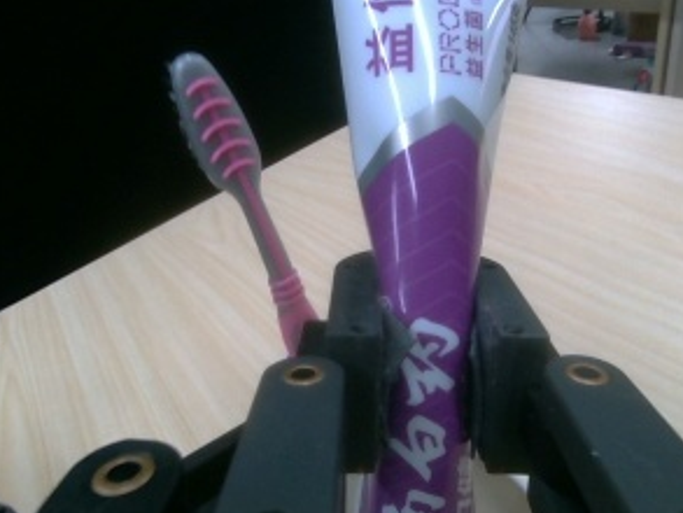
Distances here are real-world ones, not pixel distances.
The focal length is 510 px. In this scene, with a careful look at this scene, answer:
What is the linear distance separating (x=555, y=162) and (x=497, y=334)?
1.146 feet

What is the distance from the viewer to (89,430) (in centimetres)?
29.1

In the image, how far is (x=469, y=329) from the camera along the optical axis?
0.08 metres

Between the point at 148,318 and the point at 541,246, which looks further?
the point at 148,318

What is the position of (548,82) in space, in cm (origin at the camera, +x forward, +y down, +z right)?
(49.0, -17.2, 20.5)

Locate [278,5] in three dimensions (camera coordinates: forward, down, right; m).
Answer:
(0.495, -0.243, -0.060)

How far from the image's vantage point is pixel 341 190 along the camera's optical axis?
1.406 ft

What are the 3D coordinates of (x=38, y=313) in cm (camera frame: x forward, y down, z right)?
(40.0, 4.4, -23.3)

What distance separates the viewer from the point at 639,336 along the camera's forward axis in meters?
0.24

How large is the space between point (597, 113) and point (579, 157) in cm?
7.5

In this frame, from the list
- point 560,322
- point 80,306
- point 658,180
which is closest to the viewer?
point 560,322

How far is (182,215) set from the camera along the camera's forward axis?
18.47 inches

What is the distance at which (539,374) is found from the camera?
71 mm

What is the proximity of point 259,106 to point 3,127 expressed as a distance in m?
0.22

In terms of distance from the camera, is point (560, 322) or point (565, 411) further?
point (560, 322)

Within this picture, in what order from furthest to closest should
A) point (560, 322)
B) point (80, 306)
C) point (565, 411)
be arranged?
1. point (80, 306)
2. point (560, 322)
3. point (565, 411)

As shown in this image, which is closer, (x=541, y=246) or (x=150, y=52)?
(x=541, y=246)

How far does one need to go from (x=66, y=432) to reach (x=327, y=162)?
29.9cm

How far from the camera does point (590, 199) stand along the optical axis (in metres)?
0.33

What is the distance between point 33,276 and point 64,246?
0.04 metres

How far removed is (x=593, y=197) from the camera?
13.14 inches

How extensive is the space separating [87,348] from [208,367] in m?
0.10

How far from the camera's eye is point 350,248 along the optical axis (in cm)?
36.0
